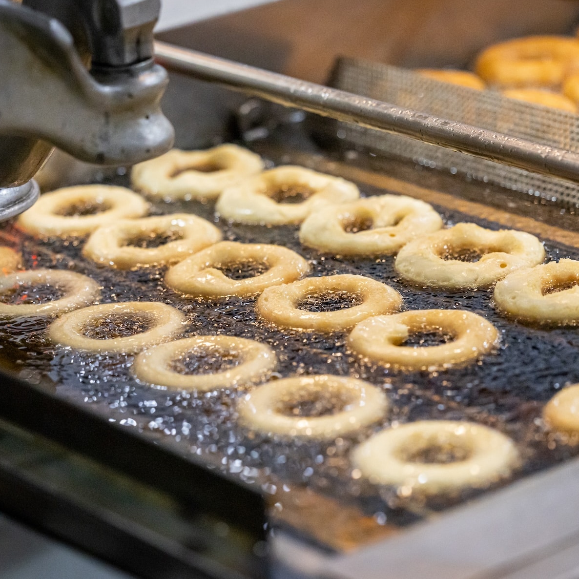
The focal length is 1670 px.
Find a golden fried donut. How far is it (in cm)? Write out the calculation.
Pixel: (437, 456)
Endpoints: (351, 458), (518, 454)
Size in pixels = sqrt((518 - 351)^2 + (458 - 454)^2) = 167 px
True size ≈ 8.9 cm
Depth = focal length * true size / size in pixels = 1670 * 8.9 / 167 = 89.0 cm
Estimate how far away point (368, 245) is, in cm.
117.9
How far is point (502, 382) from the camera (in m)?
0.975
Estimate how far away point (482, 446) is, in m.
0.895
